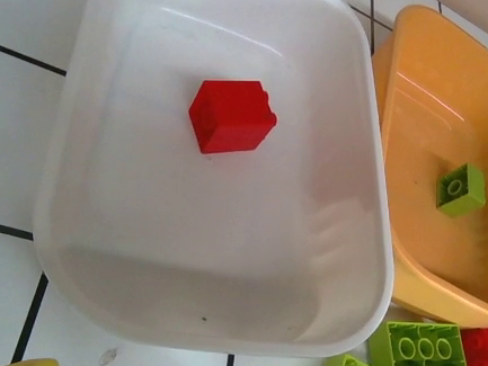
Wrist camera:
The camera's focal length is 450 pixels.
Q: Determine whether the red brick seen at column 231, row 116 is narrower than 30 mm.
A: no
Q: Based on this photo, what's the distance between the orange tray seen at column 482, row 274 and the red brick seen at column 231, row 116? (Unit: millimeters) Digits only.
A: 235
Q: Checking: how far is the orange tray seen at column 482, row 274 from my camera right now? (Unit: millimeters) Digits only.
A: 351
Q: If you measured straight from the lime brick seen at column 461, row 189 to the white tray seen at column 201, row 250 with a ruler, what would you get? (Unit: millimeters) Digits only.
A: 218
